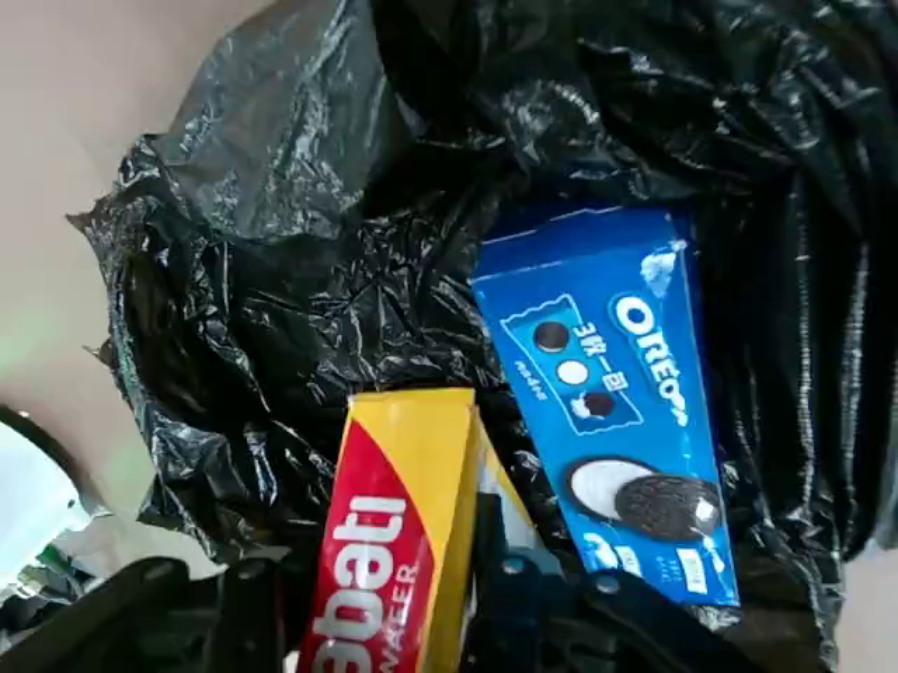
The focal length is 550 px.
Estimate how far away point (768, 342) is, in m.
0.16
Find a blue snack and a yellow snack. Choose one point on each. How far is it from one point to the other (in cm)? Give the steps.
Blue snack: at (619, 394), depth ~ 17.3 cm
Yellow snack: at (385, 547), depth ~ 11.0 cm
Gap across the image ~ 7.1 cm
Depth gap = 17.3 - 11.0 = 6.3 cm
Distance = sqrt(gap across the image**2 + depth gap**2) = sqrt(7.1**2 + 6.3**2) = 9.5 cm
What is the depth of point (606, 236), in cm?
15.0
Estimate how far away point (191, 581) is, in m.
0.10
